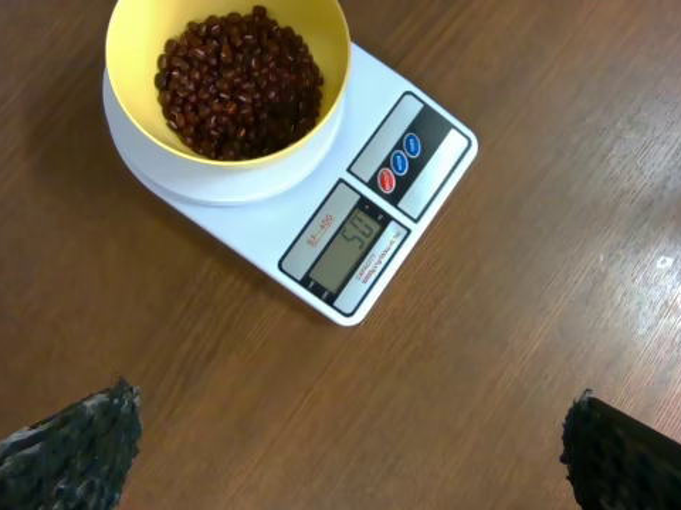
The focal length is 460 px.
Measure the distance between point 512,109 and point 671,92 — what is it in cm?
12.3

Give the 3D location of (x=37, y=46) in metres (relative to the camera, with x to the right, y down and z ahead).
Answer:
(-0.204, -0.141, 0.316)

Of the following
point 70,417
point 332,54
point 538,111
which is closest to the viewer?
point 70,417

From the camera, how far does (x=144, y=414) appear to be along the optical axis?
0.287 meters

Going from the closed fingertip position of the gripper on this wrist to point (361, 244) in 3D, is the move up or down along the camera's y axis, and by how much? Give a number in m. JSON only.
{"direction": "up", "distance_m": 0.040}

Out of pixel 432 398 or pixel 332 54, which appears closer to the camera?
pixel 332 54

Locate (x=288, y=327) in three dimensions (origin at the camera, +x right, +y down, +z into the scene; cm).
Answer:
(-3.3, 4.7, 29.6)

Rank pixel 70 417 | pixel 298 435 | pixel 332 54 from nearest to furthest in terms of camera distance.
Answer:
1. pixel 70 417
2. pixel 332 54
3. pixel 298 435

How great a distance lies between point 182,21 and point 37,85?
12.5cm

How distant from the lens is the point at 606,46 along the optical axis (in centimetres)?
32.8

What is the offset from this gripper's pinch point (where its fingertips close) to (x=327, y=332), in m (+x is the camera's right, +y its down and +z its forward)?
(-0.011, 0.016, 0.201)

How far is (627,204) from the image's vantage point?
0.313m

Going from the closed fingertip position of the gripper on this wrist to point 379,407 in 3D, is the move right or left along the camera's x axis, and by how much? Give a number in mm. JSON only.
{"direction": "right", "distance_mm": 22}

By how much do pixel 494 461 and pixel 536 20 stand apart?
0.310 meters

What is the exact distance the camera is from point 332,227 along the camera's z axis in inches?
11.17

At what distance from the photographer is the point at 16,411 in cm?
28.6

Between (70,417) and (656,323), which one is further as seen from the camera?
(656,323)

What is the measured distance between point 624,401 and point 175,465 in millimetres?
292

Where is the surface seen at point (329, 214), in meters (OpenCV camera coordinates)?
(-0.006, -0.025, 0.284)

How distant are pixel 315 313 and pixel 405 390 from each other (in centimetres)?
7.5

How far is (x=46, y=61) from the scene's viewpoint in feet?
1.033

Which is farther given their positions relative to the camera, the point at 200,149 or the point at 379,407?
the point at 379,407

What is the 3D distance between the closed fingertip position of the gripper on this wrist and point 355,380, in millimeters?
203

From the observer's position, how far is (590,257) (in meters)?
0.307

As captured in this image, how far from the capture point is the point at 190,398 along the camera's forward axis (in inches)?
11.37

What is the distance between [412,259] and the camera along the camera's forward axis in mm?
304

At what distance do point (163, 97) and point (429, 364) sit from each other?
225 mm
